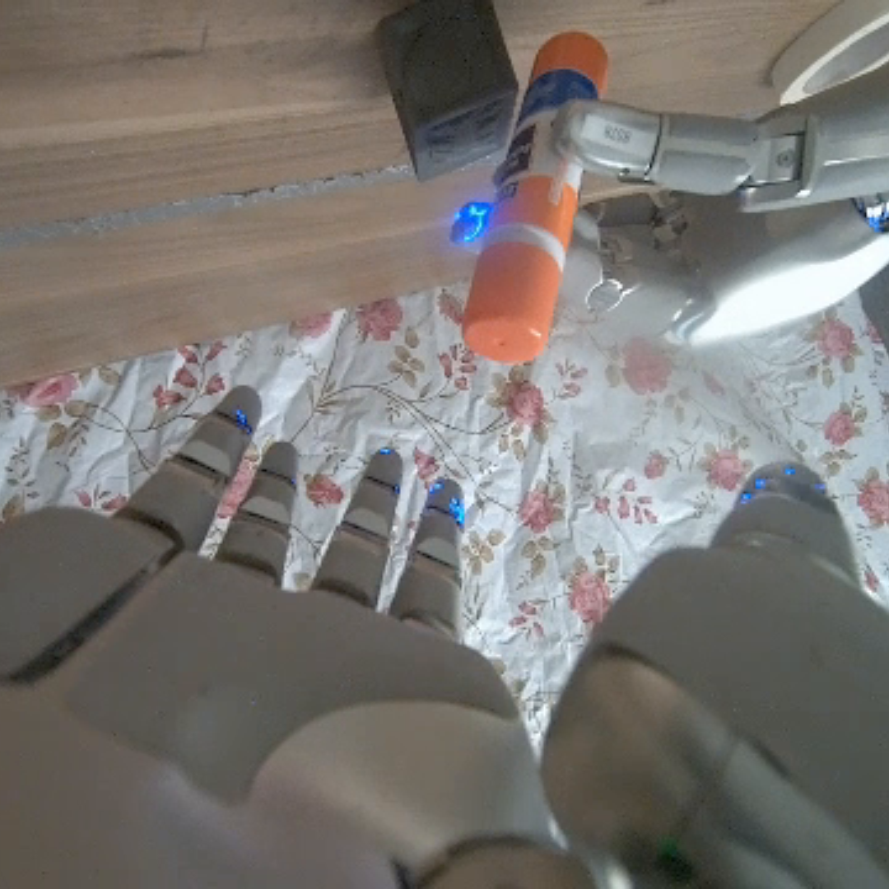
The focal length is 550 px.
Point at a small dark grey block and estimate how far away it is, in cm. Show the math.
Location: (443, 48)
Endpoints: (393, 99), (508, 64)
Size in pixels = sqrt((508 - 393)**2 + (99 - 64)**2) = 120 px
Physical size ~ 5.7 cm
Distance from the camera = focal length * physical size / size in pixels = 550 * 5.7 / 120 = 26.1 cm
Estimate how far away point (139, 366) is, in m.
0.587
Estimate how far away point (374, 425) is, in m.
0.651
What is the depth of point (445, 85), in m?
0.266
